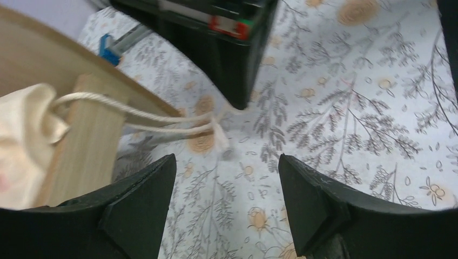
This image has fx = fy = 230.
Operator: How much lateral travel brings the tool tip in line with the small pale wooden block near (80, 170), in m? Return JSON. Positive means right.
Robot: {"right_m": -0.124}
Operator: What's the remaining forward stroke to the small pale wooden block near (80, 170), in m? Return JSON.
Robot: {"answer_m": 0.018}
